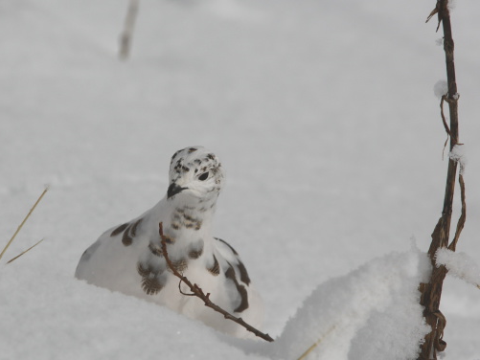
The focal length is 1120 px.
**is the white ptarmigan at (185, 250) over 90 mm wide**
Yes.

